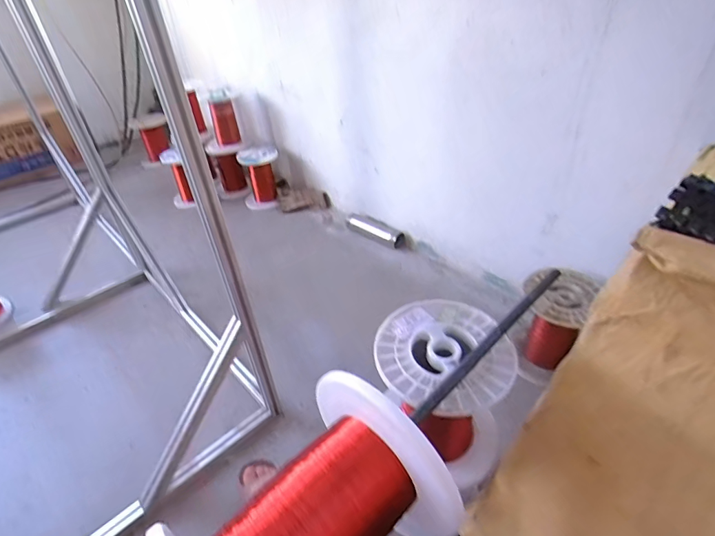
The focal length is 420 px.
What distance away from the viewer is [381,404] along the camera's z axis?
1.378 feet

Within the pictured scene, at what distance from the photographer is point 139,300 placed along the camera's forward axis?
1.381m

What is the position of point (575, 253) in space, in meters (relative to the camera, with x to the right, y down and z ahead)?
(0.548, -0.036, 1.050)

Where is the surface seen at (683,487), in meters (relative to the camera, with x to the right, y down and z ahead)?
(0.402, 0.270, 0.515)

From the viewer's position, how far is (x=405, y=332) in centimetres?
63.3

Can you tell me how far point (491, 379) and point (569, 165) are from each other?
2.057 feet

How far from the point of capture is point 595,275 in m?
1.038

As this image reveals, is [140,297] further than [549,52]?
Yes

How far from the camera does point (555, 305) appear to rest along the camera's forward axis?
3.138ft

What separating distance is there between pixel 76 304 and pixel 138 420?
0.567m

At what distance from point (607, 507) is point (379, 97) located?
1.164 m

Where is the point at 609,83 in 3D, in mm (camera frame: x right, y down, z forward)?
(516, -379, 856)

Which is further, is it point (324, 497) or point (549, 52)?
point (549, 52)

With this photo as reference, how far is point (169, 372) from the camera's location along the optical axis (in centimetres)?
114.2

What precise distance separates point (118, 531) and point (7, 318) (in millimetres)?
924

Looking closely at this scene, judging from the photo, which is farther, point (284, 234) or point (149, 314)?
point (284, 234)

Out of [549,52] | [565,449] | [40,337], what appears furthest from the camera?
[40,337]

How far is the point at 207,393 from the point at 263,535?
48.7cm

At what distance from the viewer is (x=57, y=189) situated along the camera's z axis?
219.1 centimetres

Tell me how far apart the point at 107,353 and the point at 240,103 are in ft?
3.899

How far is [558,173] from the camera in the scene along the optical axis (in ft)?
3.222

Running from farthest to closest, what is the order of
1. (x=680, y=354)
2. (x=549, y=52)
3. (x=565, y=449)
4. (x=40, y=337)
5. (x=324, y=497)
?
(x=40, y=337)
(x=549, y=52)
(x=565, y=449)
(x=680, y=354)
(x=324, y=497)

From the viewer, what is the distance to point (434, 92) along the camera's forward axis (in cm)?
116.8
